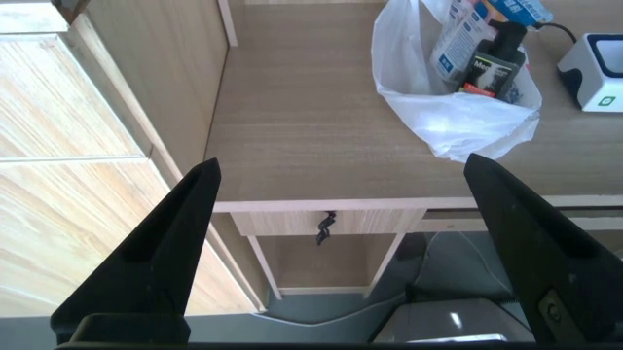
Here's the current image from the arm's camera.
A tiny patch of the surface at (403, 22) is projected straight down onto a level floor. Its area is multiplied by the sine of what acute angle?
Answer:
About 54 degrees
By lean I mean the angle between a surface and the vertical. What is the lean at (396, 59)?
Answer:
About 74 degrees
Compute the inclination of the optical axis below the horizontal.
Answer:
About 55 degrees
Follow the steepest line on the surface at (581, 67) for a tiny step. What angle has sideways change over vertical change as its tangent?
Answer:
About 1 degree
